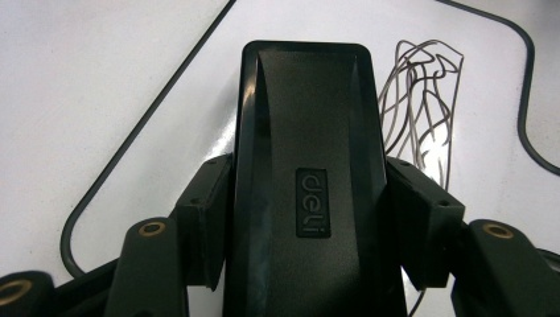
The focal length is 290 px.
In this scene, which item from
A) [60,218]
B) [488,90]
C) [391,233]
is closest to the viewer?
[391,233]

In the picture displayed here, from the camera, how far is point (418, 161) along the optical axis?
0.125m

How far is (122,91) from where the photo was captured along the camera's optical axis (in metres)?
0.139

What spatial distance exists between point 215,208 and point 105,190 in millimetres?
75

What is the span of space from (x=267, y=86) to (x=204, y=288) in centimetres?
7.0

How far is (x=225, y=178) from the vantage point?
80 millimetres

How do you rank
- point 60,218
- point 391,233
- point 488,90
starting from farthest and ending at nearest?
point 488,90 > point 60,218 > point 391,233

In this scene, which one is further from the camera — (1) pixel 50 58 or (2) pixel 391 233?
(1) pixel 50 58

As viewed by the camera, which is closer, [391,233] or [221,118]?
[391,233]

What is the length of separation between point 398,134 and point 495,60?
74 millimetres

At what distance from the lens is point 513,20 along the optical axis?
0.164 meters

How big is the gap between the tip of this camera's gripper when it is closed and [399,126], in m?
0.053

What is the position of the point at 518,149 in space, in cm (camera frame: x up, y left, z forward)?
(0.4, -10.9, 12.9)

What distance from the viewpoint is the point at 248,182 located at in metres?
0.077

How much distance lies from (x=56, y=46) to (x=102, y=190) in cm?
9.0

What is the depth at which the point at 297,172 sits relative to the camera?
0.078 m

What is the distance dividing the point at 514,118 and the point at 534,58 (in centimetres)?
4.3

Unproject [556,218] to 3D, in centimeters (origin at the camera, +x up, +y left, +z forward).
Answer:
(-2.5, -11.4, 11.7)

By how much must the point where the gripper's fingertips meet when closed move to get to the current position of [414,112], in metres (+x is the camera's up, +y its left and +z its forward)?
(0.028, -0.053, 0.022)

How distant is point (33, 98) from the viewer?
0.449 ft

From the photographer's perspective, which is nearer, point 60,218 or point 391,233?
point 391,233

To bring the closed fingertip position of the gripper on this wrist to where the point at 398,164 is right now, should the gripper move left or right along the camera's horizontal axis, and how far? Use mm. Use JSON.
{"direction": "right", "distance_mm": 25}

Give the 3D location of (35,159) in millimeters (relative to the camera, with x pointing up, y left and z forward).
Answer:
(-1, 108, 125)

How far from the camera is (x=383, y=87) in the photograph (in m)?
0.139

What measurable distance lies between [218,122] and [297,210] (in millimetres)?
72

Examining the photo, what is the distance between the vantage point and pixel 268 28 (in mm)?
153

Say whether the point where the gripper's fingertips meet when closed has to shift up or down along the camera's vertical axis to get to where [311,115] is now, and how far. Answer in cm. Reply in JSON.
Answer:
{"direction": "up", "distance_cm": 1.9}
